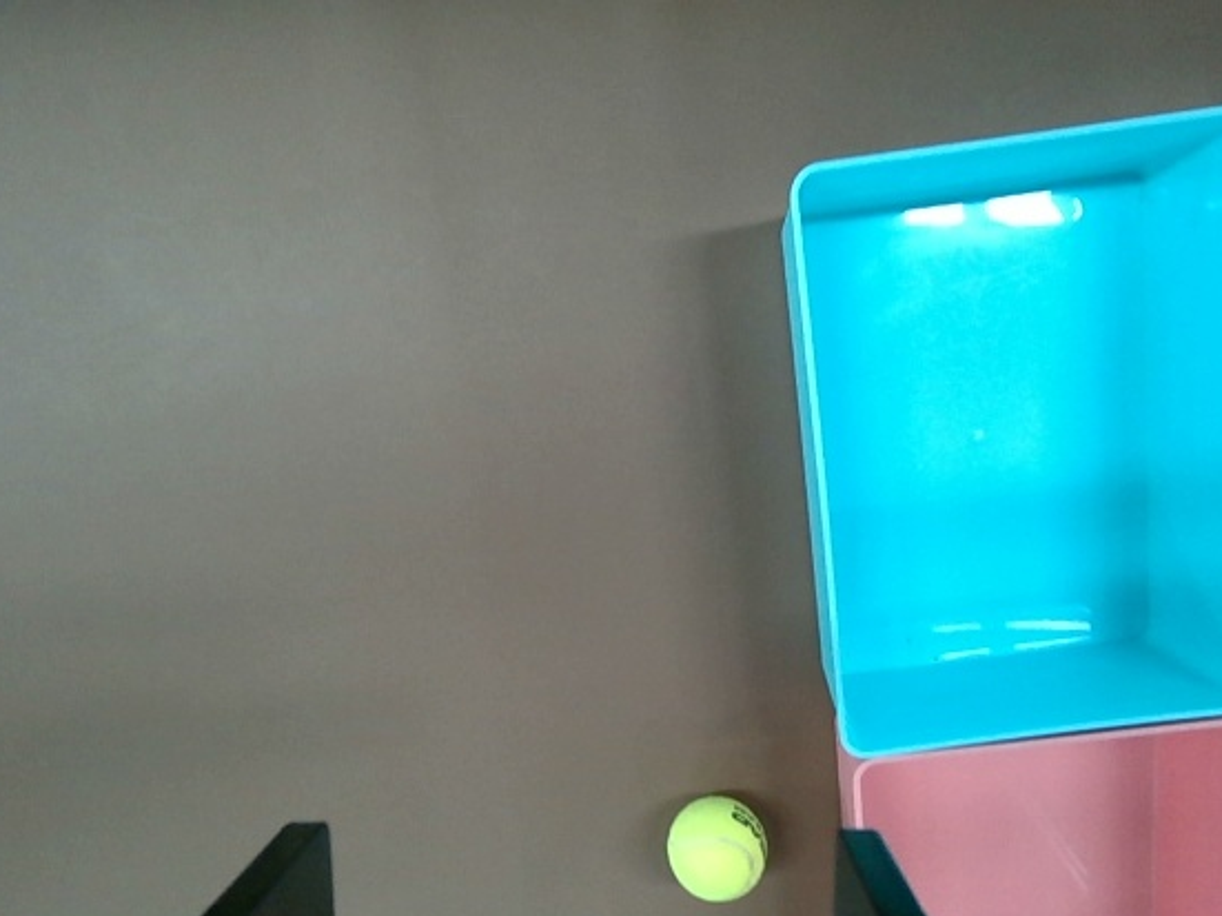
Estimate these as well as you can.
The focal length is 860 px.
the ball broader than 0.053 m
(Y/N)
Y
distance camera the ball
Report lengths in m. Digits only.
0.535
